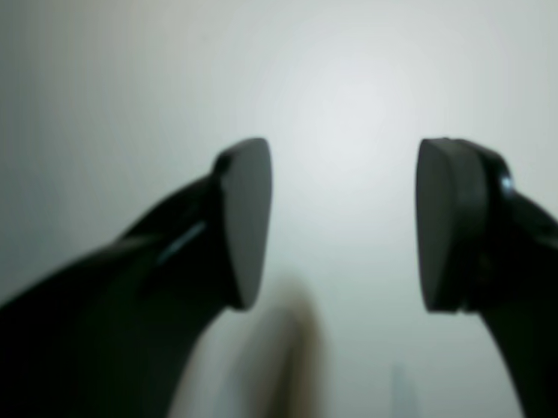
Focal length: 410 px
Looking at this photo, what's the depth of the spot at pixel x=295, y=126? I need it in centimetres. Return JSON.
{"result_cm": 21.3}
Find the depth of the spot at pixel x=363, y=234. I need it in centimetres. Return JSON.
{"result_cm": 20.1}
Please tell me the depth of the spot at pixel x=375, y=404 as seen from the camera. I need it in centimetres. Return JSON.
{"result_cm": 18.6}
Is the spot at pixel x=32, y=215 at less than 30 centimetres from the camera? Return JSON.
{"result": true}
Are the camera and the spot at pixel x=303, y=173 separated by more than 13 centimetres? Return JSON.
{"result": true}
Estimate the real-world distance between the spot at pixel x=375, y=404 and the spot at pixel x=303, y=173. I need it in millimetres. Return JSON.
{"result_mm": 114}
